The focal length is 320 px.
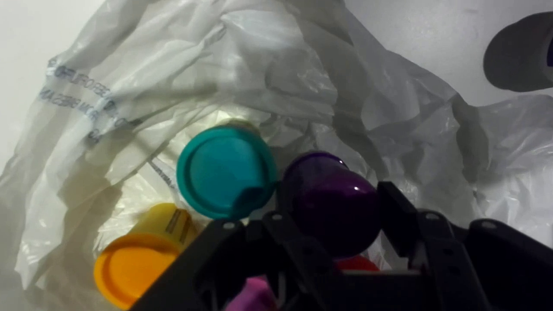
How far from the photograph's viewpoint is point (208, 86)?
173 mm

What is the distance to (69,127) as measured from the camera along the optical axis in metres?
0.15

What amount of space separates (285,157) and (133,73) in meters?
0.10

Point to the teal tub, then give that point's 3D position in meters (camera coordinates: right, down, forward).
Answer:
(227, 172), at (-0.025, 0.008, 0.160)

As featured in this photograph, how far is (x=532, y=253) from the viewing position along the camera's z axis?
101mm

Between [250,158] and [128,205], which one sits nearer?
[250,158]

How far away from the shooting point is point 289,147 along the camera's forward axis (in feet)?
0.69

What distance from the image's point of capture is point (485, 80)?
209 millimetres

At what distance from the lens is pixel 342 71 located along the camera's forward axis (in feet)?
0.52

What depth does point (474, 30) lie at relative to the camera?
19.7cm

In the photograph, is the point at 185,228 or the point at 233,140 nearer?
the point at 233,140

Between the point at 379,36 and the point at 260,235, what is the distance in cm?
14.7

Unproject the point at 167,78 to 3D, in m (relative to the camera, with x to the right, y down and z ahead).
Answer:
(-0.055, -0.040, 0.159)

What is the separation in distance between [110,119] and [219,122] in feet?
0.21

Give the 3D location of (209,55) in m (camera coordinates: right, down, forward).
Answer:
(-0.035, -0.052, 0.163)

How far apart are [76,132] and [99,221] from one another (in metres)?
0.09

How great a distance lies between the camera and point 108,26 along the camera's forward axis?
138 mm

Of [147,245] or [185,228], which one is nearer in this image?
[147,245]
